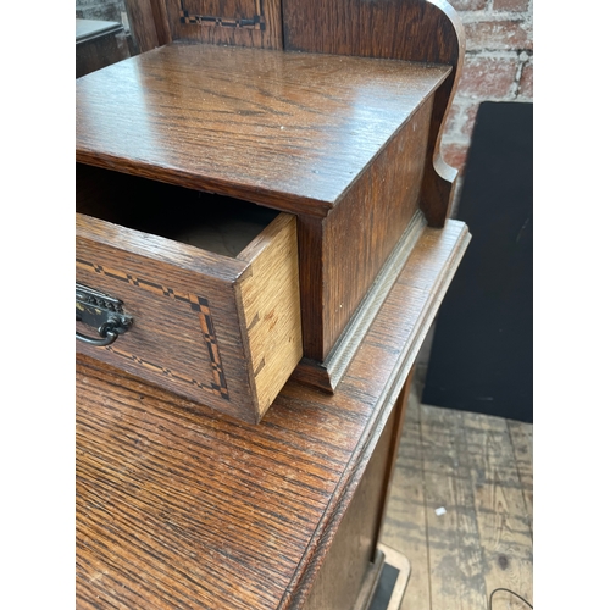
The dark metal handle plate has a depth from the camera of 566 millimeters.
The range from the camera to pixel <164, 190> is 739 millimeters.
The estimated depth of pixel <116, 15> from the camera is 838 millimeters.
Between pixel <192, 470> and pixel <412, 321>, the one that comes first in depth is pixel <192, 470>.
